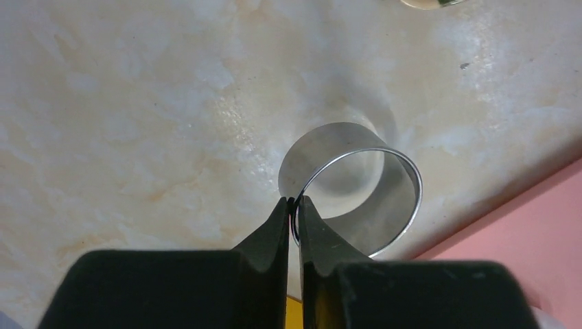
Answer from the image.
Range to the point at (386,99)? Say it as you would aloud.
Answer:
Seventeen centimetres.
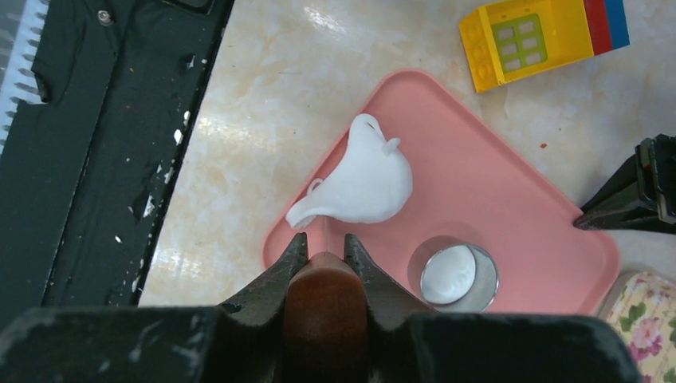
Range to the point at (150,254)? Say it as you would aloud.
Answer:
Twenty-eight centimetres.
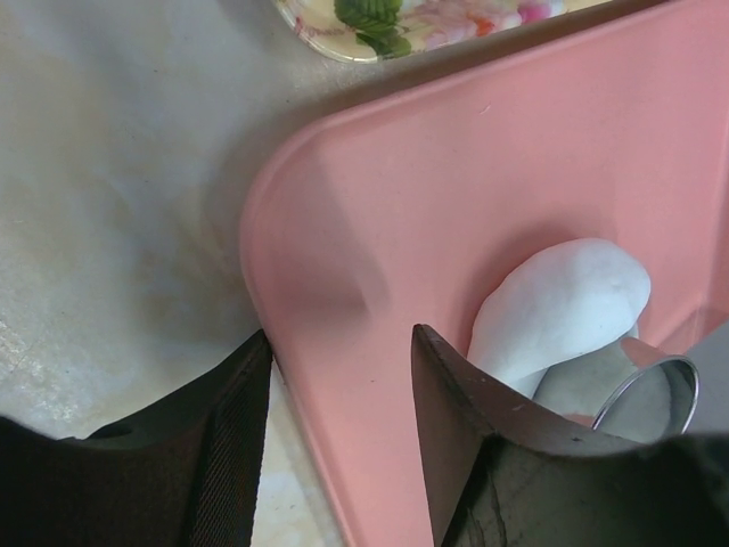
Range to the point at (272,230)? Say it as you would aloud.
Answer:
Fourteen centimetres.
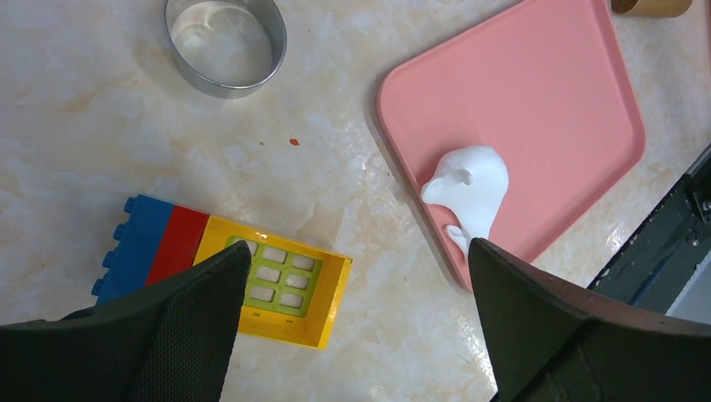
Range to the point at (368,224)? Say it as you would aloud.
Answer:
Twenty-nine centimetres.
